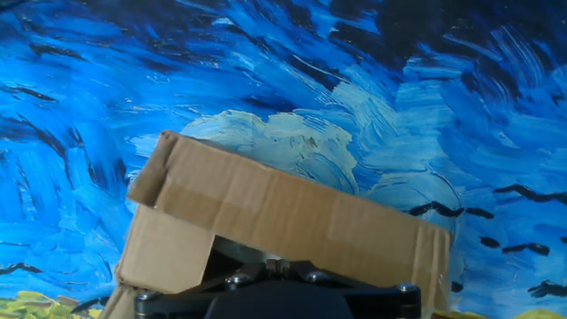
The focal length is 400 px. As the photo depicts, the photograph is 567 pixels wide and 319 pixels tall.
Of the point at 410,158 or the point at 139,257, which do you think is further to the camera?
the point at 410,158

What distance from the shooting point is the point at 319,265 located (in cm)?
25.0

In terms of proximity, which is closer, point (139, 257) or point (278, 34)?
point (139, 257)

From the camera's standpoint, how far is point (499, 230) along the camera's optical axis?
41.0 centimetres

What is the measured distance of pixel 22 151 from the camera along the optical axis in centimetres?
41.8

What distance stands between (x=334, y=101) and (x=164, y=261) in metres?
0.231

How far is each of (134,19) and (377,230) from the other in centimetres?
32.4

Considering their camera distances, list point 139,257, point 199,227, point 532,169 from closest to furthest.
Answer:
point 199,227 → point 139,257 → point 532,169

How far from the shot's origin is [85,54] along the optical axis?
1.368 ft

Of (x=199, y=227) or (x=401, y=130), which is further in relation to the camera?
(x=401, y=130)

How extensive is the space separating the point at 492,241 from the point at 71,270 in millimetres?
428

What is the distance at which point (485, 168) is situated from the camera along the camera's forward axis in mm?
411

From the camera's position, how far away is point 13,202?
0.416m

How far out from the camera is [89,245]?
41.5 centimetres

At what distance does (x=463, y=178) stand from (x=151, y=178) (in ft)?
1.010

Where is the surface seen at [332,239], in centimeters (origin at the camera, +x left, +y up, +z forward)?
(-3.1, -5.1, 25.9)

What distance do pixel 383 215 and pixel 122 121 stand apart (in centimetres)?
28.3

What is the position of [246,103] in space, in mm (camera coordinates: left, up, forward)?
(38, 58, 414)

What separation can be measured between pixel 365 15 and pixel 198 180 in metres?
0.260

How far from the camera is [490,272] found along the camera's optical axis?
0.407 m

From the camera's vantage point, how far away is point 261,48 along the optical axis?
1.363 ft

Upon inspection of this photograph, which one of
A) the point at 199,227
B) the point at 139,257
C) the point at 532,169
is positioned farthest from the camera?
the point at 532,169

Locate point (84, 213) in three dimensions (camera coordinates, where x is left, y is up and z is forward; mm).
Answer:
(202, -54, 414)
